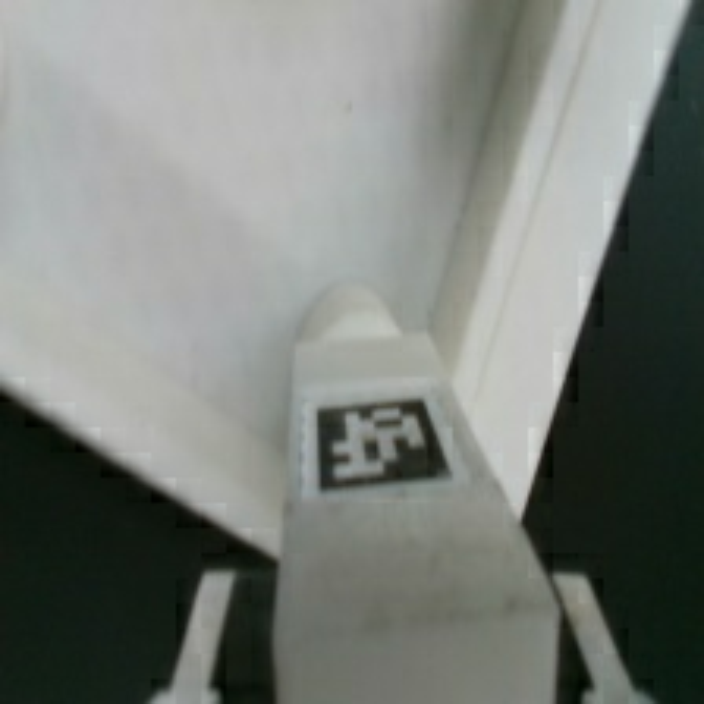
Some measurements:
> Taking depth into account, what's the distance between the spot at [526, 58] and the tabletop at [190, 253]? Use a full sentence.
The vector from the spot at [526, 58] to the tabletop at [190, 253] has a length of 9.9 centimeters.
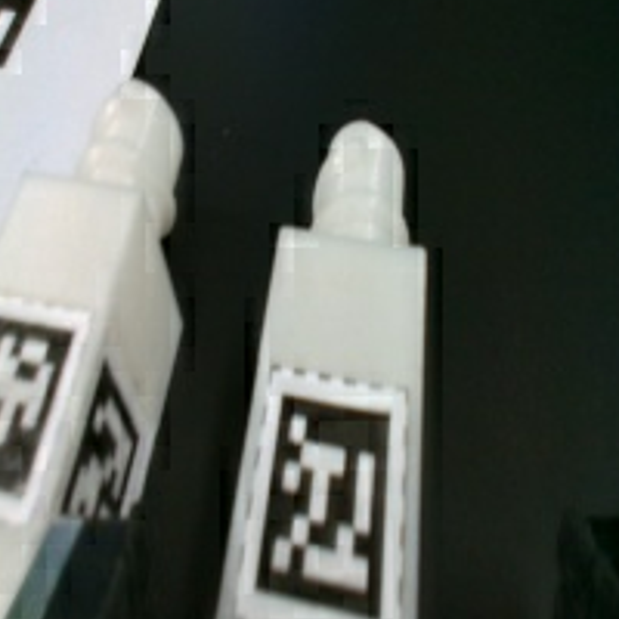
> Taking depth into account, what's the distance between the tagged leg at [345, 385] and the side leg at [82, 292]? Use a full sentence.
The vector from the tagged leg at [345, 385] to the side leg at [82, 292] has a length of 5.6 centimeters.
